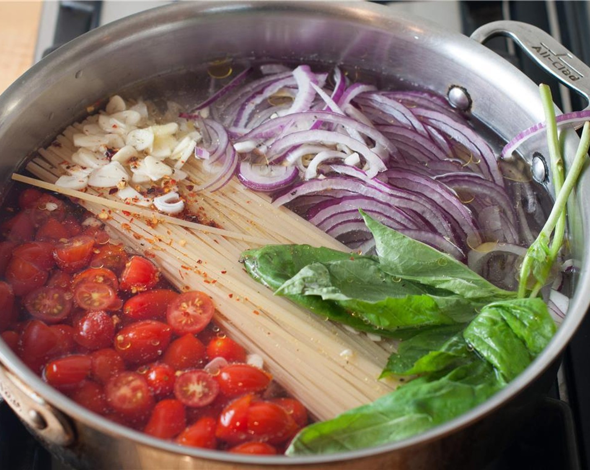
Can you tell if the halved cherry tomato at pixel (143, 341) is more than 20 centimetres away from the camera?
Yes
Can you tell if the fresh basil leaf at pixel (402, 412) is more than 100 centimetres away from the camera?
No
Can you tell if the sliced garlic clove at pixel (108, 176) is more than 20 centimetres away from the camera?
Yes
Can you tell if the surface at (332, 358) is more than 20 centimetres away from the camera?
Yes
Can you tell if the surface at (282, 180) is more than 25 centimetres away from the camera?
Yes
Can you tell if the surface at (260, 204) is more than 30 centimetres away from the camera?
Yes
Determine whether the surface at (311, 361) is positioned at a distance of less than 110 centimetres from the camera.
Yes
